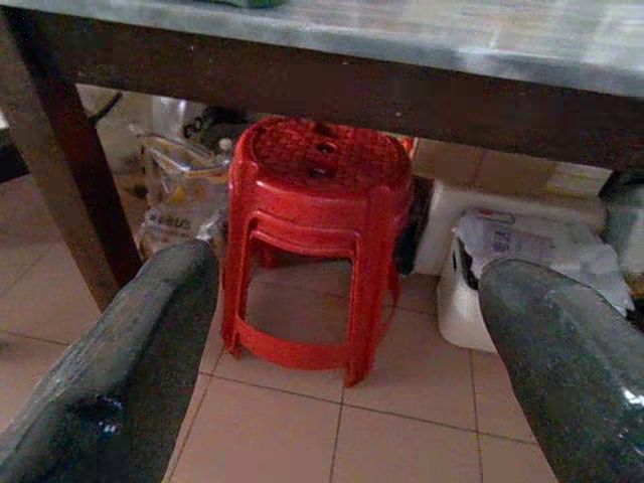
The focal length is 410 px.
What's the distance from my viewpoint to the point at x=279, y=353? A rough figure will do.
Looks like 79cm.
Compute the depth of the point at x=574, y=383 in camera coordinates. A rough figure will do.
The depth is 7cm.
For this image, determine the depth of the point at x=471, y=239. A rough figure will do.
85cm or so.
